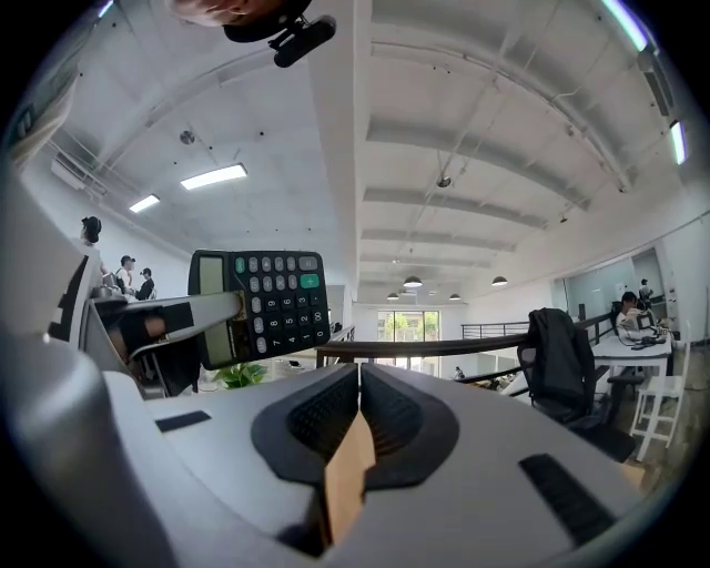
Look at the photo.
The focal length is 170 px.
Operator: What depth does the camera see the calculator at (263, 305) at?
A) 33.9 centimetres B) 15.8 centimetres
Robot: B) 15.8 centimetres
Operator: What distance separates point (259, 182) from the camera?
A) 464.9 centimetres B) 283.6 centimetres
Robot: B) 283.6 centimetres
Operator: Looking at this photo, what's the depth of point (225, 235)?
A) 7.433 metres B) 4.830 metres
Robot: B) 4.830 metres
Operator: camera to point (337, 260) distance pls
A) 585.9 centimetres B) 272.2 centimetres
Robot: A) 585.9 centimetres
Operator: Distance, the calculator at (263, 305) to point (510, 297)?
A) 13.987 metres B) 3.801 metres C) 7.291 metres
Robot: C) 7.291 metres
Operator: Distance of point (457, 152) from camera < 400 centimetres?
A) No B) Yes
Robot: B) Yes
